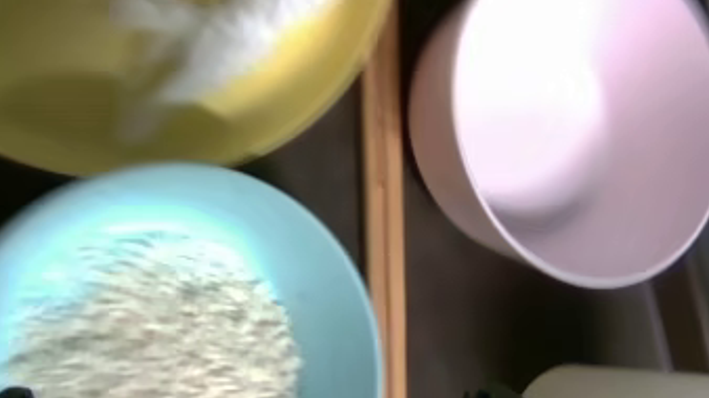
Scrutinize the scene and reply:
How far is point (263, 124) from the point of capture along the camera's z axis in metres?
0.226

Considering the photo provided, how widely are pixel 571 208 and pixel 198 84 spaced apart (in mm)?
156

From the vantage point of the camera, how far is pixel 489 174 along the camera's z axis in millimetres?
278

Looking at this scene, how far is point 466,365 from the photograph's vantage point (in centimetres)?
27.0

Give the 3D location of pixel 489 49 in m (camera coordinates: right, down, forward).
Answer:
(0.051, -0.059, 0.275)

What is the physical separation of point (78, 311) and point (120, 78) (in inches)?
2.99

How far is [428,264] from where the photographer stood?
0.264m

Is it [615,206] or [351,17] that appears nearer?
[351,17]

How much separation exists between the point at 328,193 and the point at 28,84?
0.108m

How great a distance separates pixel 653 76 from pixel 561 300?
9.4 cm

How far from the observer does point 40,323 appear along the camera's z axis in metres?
0.193

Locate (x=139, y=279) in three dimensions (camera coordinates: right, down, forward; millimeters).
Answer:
(-67, 25, 206)

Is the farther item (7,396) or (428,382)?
(428,382)

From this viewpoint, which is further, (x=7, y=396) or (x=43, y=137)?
(x=43, y=137)

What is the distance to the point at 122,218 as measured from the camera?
0.660 feet

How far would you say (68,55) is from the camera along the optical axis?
0.206 metres

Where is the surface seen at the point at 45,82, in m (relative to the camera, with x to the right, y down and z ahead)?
(-0.097, -0.037, 0.202)

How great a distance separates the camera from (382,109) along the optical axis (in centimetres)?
25.5

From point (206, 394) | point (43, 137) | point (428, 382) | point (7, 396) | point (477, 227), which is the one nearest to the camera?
point (7, 396)

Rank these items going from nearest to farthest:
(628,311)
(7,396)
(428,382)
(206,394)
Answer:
(7,396), (206,394), (428,382), (628,311)

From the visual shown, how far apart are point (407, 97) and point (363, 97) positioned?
1.8 cm

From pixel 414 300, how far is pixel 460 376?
3.5 cm

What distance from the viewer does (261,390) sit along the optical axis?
22.3cm
